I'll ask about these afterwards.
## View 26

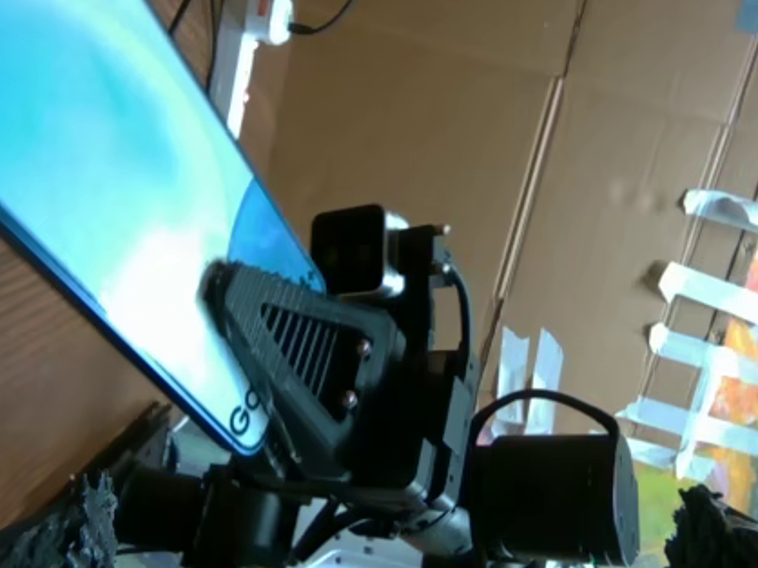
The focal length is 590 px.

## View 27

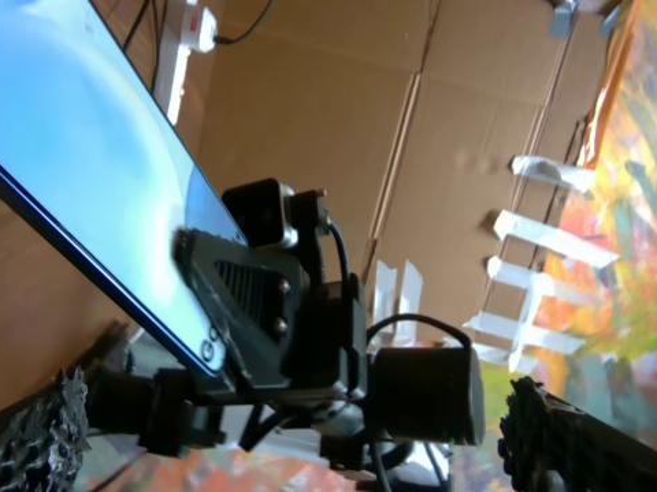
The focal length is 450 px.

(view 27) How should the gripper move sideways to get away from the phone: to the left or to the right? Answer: right
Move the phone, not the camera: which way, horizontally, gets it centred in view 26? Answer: right
